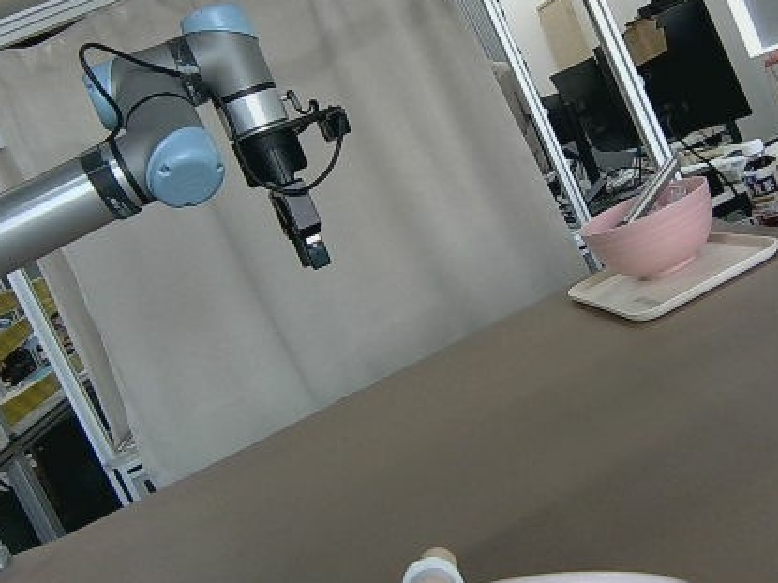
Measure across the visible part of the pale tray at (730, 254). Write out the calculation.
True size ≈ 25.3 cm
Edge pixels: (592, 306), (777, 244)
Apparent size = sqrt((777 - 592)^2 + (306 - 244)^2) = 195 px
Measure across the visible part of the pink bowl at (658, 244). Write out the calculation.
True size ≈ 16.8 cm
Edge pixels: (596, 256), (710, 214)
Apparent size = sqrt((710 - 596)^2 + (256 - 214)^2) = 121 px
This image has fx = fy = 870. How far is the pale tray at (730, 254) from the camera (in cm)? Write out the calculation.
Distance from the camera = focal length * true size / apparent size = 870 * 25.3 / 195 = 112.9 cm
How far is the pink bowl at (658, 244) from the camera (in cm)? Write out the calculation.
Distance from the camera = focal length * true size / apparent size = 870 * 16.8 / 121 = 120.8 cm
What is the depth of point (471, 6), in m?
2.079
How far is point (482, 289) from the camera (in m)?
1.982
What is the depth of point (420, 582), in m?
0.290
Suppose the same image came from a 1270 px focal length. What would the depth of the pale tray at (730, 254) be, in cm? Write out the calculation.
Distance from the camera = focal length * true size / apparent size = 1270 * 25.3 / 195 = 164.8 cm
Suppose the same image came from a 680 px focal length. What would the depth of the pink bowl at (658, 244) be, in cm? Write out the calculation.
Distance from the camera = focal length * true size / apparent size = 680 * 16.8 / 121 = 94.4 cm
